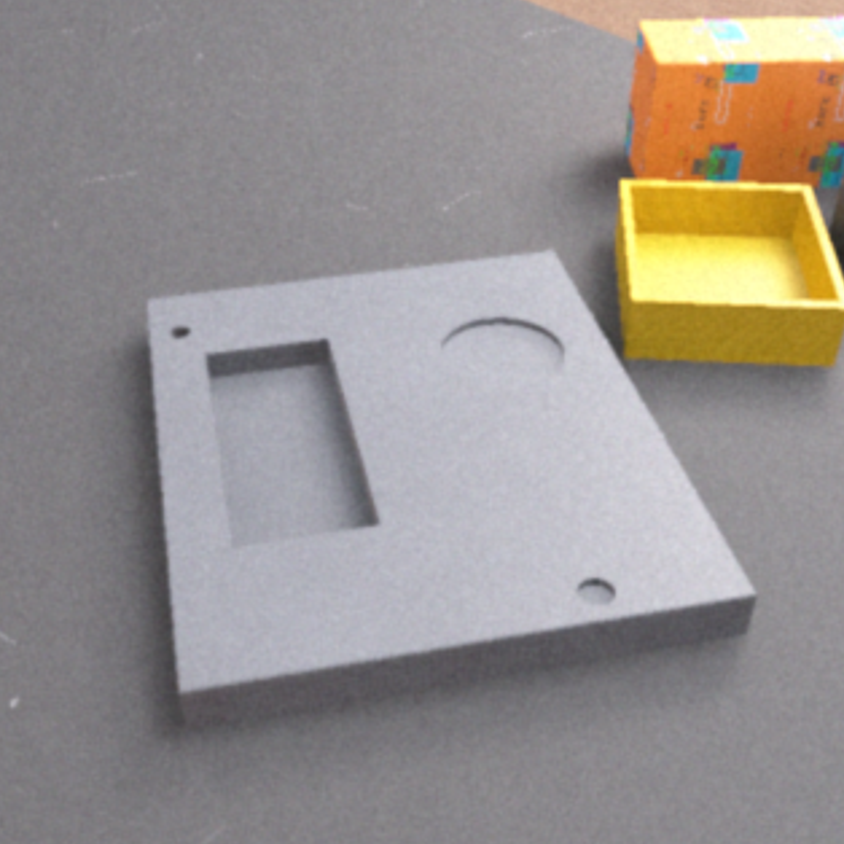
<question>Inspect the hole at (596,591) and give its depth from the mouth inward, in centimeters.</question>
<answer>Around 0.3 cm.</answer>
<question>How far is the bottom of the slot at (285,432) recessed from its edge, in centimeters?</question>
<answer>Around 1.1 cm.</answer>
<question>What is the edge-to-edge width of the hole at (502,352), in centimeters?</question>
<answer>Around 4.7 cm.</answer>
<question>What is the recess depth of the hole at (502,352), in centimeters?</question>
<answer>Around 0.3 cm.</answer>
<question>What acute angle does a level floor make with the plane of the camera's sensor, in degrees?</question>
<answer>Around 52 deg.</answer>
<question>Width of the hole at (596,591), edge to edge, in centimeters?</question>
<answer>Around 1.2 cm.</answer>
